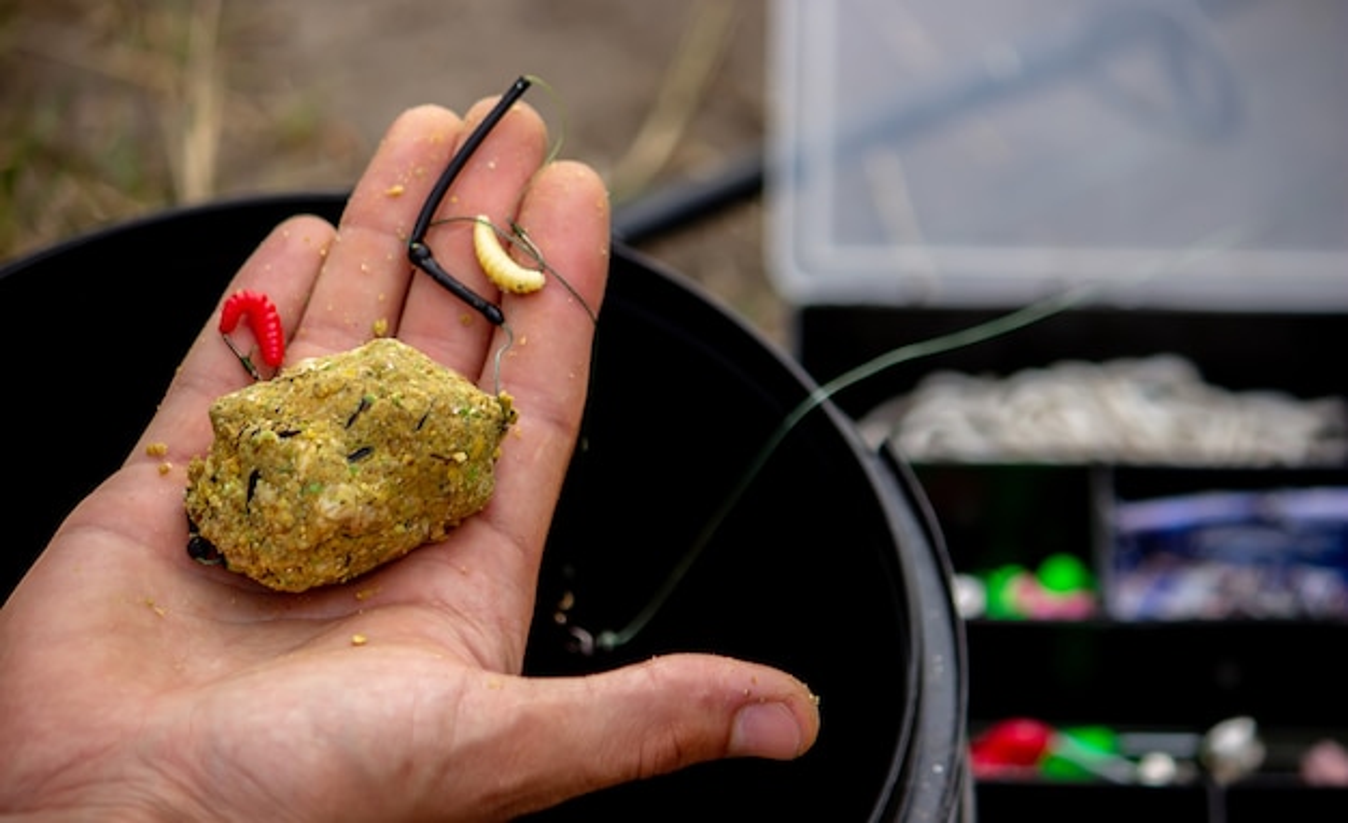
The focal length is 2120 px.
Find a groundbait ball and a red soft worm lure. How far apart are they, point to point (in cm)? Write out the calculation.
Groundbait ball: pixel (341, 464), depth ≈ 32.6 cm
Red soft worm lure: pixel (257, 324), depth ≈ 35.7 cm
Offset in the image plane ≈ 3.0 cm
Depth offset = 35.7 - 32.6 = 3.1 cm
Total distance = √(offset in the image plane² + depth offset²) = √(3.0² + 3.1²) = 4.3 cm
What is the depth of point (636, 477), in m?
0.402
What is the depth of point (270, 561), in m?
0.320
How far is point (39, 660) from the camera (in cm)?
31.1
